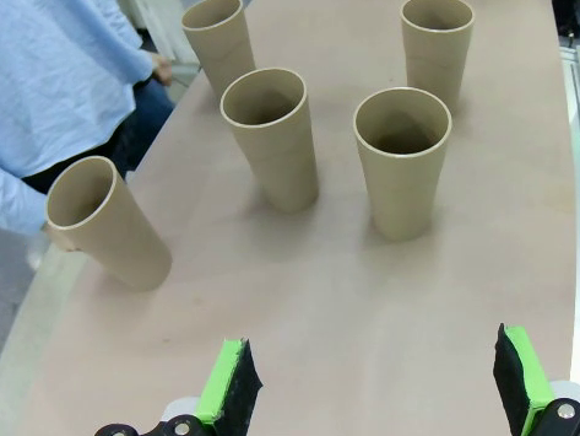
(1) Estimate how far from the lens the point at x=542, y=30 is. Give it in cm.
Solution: 64.9
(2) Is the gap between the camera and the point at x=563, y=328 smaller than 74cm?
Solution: yes
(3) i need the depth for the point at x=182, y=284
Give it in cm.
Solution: 51.1
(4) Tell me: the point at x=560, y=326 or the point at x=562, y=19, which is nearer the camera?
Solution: point at x=560, y=326
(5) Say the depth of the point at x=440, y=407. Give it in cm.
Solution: 38.0
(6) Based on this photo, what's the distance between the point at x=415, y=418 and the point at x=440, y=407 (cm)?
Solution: 2.7
